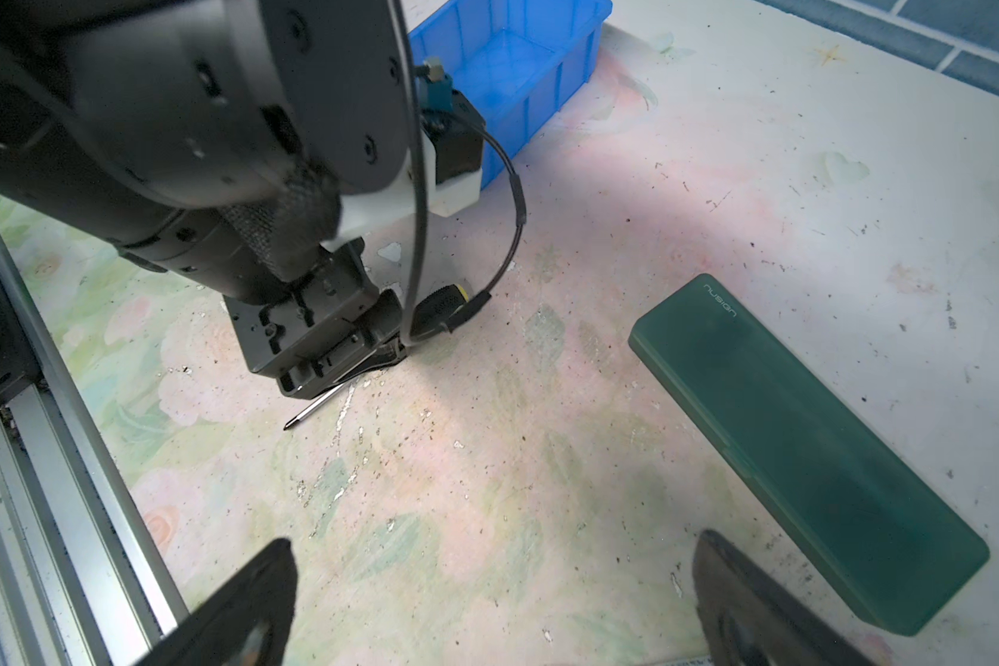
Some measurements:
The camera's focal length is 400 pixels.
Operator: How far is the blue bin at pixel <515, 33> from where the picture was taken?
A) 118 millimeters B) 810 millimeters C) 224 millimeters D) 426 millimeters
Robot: D
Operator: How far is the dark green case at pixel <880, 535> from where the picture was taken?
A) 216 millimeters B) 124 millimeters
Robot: A
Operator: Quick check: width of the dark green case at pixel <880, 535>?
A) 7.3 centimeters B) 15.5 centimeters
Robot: A
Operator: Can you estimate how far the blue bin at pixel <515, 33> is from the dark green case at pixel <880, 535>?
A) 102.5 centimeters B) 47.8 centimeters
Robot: B
